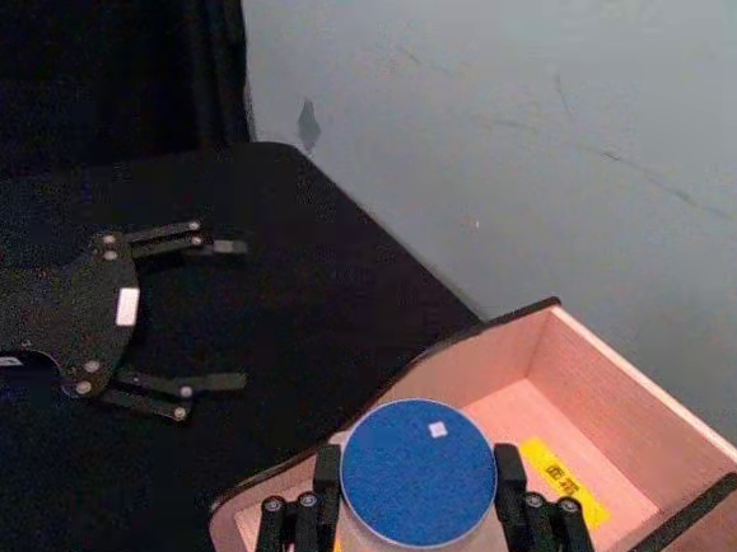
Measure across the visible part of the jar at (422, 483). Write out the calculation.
True span: about 4.5 cm
Opposite edges: (341, 488), (495, 480)
Span in pixels = sqrt((495 - 341)^2 + (488 - 480)^2) = 154 px
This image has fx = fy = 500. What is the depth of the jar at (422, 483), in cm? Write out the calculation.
Distance from the camera = focal length * true span / span in pixels = 500 * 4.5 / 154 = 14.6 cm
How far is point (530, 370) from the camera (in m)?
0.285
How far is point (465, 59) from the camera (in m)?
0.383
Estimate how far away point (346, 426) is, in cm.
22.5
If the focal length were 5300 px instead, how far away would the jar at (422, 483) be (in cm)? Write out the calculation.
Distance from the camera = focal length * true span / span in pixels = 5300 * 4.5 / 154 = 154.9 cm
